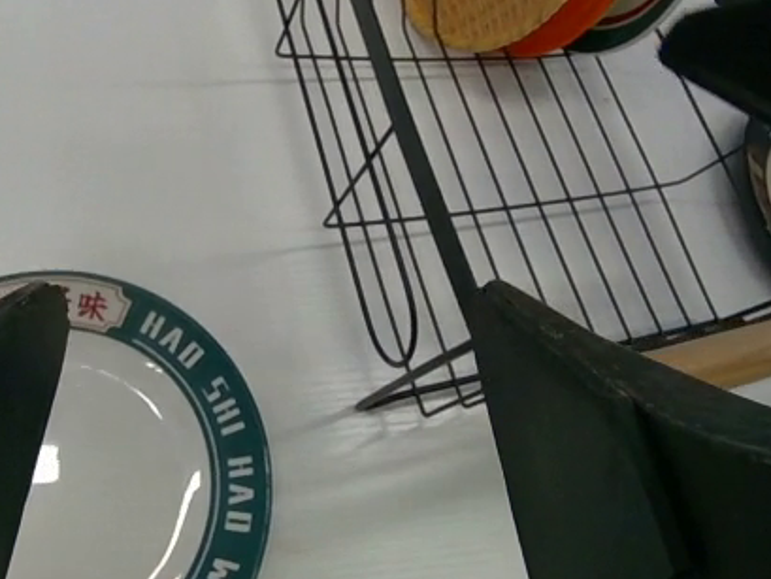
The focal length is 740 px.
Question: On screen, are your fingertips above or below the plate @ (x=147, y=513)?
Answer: In the frame, the fingertips are above the plate @ (x=147, y=513).

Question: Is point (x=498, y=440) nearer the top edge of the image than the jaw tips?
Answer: No.

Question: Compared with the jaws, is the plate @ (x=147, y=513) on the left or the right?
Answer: Confirmed: left.

